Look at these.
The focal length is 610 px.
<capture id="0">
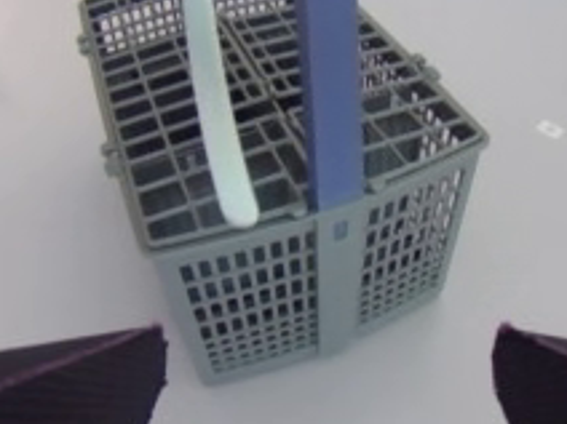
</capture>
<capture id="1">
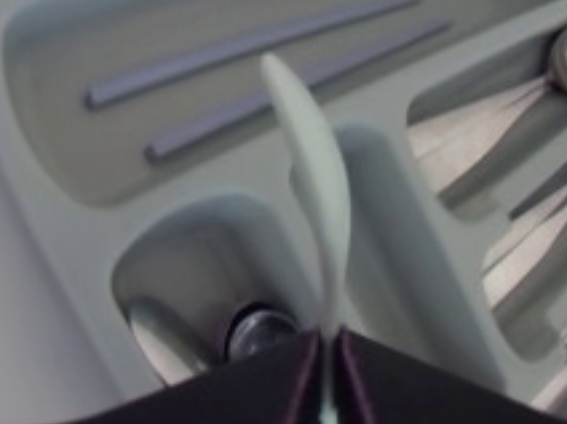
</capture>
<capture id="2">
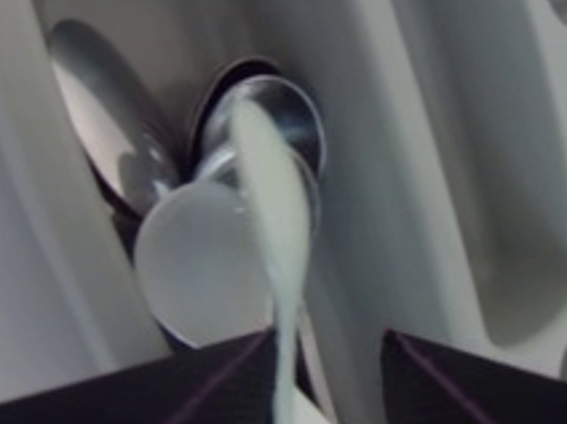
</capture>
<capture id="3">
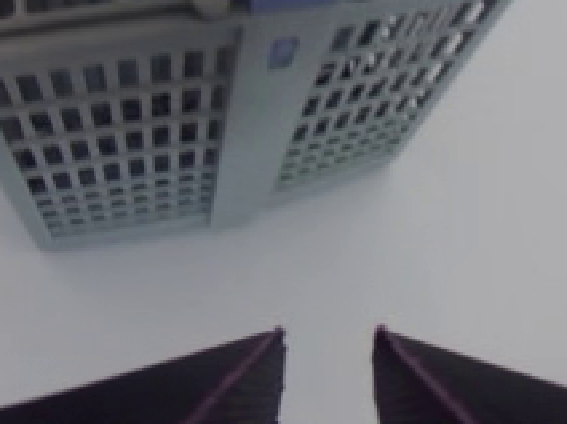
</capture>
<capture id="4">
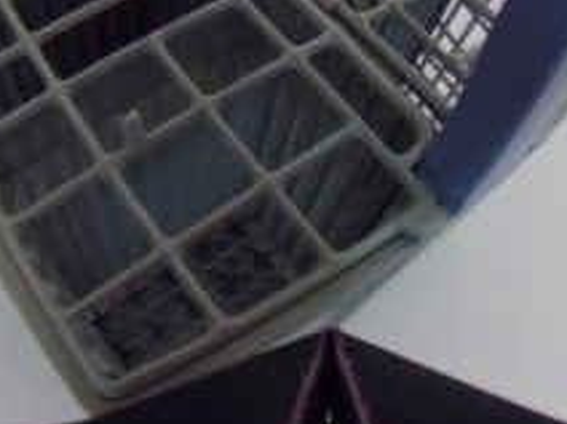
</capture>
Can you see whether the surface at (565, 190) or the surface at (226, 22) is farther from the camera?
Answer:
The surface at (565, 190).
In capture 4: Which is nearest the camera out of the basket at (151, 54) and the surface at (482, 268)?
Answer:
The basket at (151, 54).
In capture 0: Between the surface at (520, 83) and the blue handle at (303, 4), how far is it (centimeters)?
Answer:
34.7 centimetres.
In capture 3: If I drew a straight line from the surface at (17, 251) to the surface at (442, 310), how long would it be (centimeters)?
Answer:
15.7 centimetres.
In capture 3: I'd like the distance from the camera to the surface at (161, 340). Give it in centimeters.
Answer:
20.0 centimetres.
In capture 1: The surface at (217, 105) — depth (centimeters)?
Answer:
23.2 centimetres.
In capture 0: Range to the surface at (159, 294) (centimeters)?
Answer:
34.6 centimetres.
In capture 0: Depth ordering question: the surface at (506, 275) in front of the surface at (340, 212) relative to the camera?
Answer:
No.
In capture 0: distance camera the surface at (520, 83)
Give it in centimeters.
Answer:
45.9 centimetres.
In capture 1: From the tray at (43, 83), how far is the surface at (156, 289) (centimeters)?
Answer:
8.3 centimetres.
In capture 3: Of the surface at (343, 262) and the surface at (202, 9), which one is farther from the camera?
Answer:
The surface at (343, 262).
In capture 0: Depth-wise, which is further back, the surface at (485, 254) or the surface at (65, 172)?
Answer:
The surface at (65, 172).
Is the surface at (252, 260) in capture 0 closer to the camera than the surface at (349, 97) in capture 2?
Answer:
No.
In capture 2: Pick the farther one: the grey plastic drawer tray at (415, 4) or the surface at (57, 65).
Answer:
The grey plastic drawer tray at (415, 4).
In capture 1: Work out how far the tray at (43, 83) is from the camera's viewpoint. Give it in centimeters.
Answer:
20.2 centimetres.
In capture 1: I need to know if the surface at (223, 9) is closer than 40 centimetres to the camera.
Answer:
Yes.
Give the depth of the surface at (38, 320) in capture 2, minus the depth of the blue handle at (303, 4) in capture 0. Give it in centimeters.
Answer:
-4.9 centimetres.
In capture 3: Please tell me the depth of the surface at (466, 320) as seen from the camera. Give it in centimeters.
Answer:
22.0 centimetres.
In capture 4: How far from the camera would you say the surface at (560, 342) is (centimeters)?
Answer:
22.0 centimetres.
